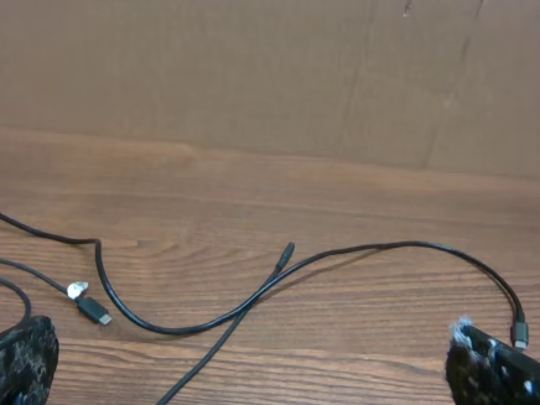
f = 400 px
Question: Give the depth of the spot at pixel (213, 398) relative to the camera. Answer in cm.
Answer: ~26.2 centimetres

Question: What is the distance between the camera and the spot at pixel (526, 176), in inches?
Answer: ~26.5 inches

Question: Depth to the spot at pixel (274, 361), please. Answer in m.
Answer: ~0.295 metres

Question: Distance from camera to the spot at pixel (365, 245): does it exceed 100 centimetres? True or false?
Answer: false

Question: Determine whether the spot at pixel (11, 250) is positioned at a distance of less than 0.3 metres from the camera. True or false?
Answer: false

